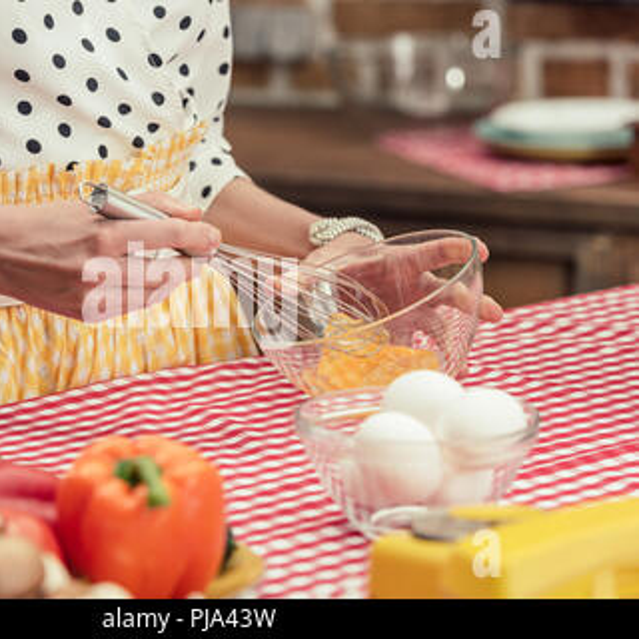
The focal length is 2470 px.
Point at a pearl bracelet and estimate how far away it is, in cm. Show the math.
Pixel: (340, 228)
Edges: (308, 232), (378, 228)
Span in the image = √((378 − 308)² + (232 − 228)²) = 70 px
True span ≈ 5.6 cm
Depth = focal length × true span ÷ span in the image = 2470 × 5.6 ÷ 70 = 197.6 cm
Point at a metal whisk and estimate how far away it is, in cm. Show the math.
Pixel: (268, 278)
Edges: (80, 190), (368, 322)
Span in the image = √((368 − 80)² + (322 − 190)²) = 317 px
True span ≈ 22.5 cm
Depth = focal length × true span ÷ span in the image = 2470 × 22.5 ÷ 317 = 175.3 cm
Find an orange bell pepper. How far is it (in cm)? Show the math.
Pixel: (142, 516)
Edges: (66, 474), (220, 560)
Span in the image = √((220 − 66)² + (560 − 474)²) = 176 px
True span ≈ 9.5 cm
Depth = focal length × true span ÷ span in the image = 2470 × 9.5 ÷ 176 = 133.3 cm
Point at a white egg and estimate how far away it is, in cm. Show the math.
Pixel: (396, 460)
Edges: (380, 412), (410, 504)
Span in the image = √((410 − 380)² + (504 − 412)²) = 97 px
True span ≈ 5.5 cm
Depth = focal length × true span ÷ span in the image = 2470 × 5.5 ÷ 97 = 140.1 cm
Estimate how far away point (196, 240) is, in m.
1.605
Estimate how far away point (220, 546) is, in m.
1.354
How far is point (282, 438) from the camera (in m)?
1.670
